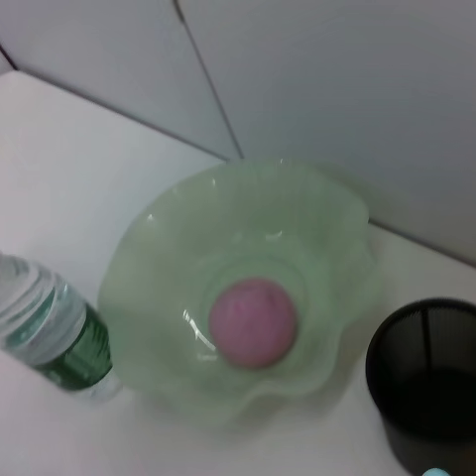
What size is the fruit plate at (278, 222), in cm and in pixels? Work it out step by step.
Real size ≈ 20.7 cm
Opposite edges: (168, 399), (311, 168)
Apparent size = √((311 - 168)² + (399 - 168)²) = 272 px
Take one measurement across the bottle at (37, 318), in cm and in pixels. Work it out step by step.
Real size ≈ 5.9 cm
Opposite edges: (13, 356), (62, 280)
Apparent size = √((62 - 13)² + (356 - 280)²) = 90 px
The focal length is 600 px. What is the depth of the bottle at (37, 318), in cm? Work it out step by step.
Distance from the camera = focal length · real size / apparent size = 600 · 5.9 / 90 = 39.3 cm
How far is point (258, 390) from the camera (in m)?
0.40
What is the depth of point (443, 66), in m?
0.32
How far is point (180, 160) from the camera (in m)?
0.60
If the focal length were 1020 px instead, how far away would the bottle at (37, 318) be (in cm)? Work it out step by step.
Distance from the camera = focal length · real size / apparent size = 1020 · 5.9 / 90 = 66.9 cm
